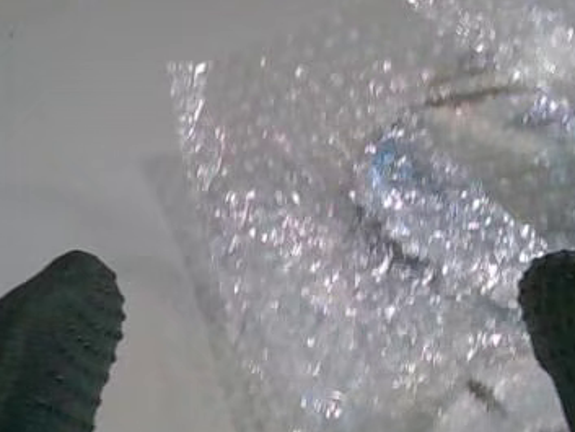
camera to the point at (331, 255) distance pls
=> 22.0 centimetres.
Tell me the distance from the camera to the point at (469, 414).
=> 16.2 centimetres.
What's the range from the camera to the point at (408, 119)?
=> 21.5 centimetres.
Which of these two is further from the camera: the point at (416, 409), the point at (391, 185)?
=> The point at (391, 185).
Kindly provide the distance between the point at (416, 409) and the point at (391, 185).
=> 7.4 centimetres.
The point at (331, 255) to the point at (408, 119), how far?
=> 5.0 centimetres.
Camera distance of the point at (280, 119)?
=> 23.2 centimetres.
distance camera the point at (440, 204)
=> 21.5 centimetres.
